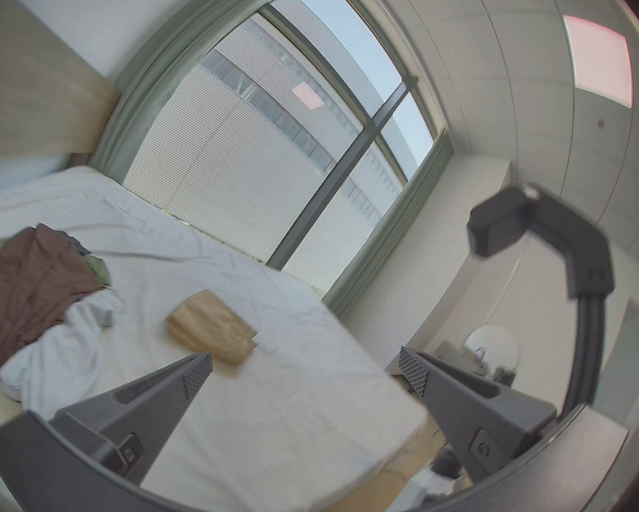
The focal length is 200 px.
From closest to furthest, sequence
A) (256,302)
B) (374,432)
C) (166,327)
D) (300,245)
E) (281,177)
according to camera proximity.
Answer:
(166,327) < (374,432) < (256,302) < (281,177) < (300,245)

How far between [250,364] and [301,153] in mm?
1585

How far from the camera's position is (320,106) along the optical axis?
4.827ft

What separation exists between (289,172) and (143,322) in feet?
4.943

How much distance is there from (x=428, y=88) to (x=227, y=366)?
300.0 cm

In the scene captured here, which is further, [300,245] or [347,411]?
[300,245]

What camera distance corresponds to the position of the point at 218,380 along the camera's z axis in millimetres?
406

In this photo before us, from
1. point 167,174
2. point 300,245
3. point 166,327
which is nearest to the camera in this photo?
point 166,327

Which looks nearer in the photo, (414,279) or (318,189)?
(318,189)

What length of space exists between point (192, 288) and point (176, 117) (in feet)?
3.898

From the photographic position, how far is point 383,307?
7.031 feet

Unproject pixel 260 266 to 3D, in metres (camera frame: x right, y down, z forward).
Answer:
(-0.453, 0.083, 1.508)

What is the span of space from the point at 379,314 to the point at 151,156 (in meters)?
2.477

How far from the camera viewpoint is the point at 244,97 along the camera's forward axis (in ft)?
3.774

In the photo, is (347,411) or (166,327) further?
(347,411)

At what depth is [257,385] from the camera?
0.478 metres

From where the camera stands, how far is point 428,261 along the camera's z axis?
6.820 ft

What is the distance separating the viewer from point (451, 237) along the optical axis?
203.1 cm

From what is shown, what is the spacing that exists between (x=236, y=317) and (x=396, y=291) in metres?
1.891

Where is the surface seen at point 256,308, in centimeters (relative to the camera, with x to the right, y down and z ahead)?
(-28.5, 24.1, 87.1)

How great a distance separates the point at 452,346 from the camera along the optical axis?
82.18 inches

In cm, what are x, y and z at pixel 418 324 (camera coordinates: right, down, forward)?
(101.4, 68.7, 188.9)

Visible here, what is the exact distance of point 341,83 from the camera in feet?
4.644
